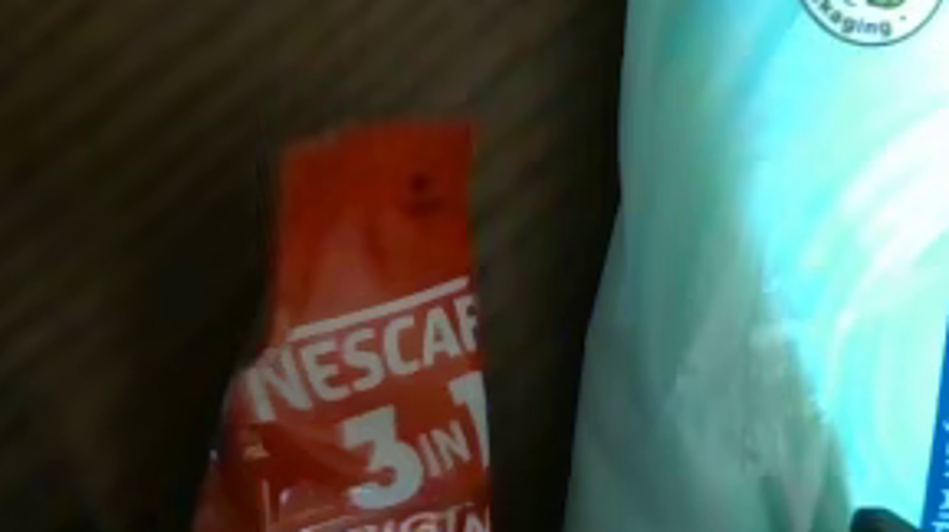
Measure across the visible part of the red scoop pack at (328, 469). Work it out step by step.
Real size ≈ 2.0 cm
Endpoints: (211, 469), (487, 469)
Size in pixels = 487 - 211 = 276 px
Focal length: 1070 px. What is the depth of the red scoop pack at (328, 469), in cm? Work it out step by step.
Depth = focal length × real size / size in pixels = 1070 × 2.0 / 276 = 7.8 cm
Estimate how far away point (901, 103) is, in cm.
9.1
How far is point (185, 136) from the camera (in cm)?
9.9
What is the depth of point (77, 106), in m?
0.097
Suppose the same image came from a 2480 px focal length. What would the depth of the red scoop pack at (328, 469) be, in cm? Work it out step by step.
Depth = focal length × real size / size in pixels = 2480 × 2.0 / 276 = 18.0 cm
